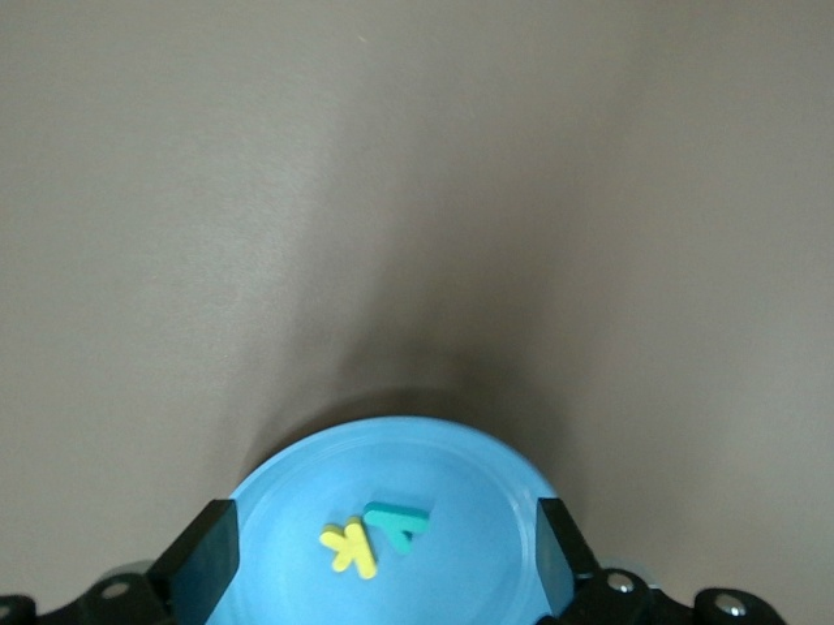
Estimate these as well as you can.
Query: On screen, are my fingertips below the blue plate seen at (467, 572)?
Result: No.
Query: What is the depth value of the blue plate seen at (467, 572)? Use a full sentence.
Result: The depth at the blue plate is 27.8 cm.
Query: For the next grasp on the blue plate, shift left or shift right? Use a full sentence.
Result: Aligning the TCP with the blue plate requires a shift to the right.
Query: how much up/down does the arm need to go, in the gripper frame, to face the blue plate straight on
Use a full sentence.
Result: In the end effector frame, the vertical misalignment between the approach axis and the blue plate is 8.8 cm down.
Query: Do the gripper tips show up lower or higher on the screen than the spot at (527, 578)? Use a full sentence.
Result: The gripper tips are higher in the photo.
